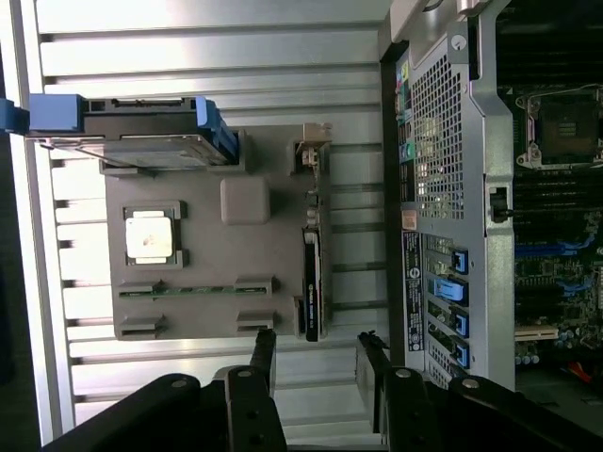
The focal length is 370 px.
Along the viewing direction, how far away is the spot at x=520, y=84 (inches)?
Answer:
Roughly 13.8 in.
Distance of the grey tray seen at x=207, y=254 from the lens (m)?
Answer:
About 0.365 m from the camera.
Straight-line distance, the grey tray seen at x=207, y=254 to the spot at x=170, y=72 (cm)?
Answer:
Approximately 18.3 cm.
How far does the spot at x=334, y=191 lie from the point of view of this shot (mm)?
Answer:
It's roughly 374 mm from the lens.
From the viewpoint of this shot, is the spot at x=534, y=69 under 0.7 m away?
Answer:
yes
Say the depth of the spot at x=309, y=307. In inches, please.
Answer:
Close to 11.7 in.
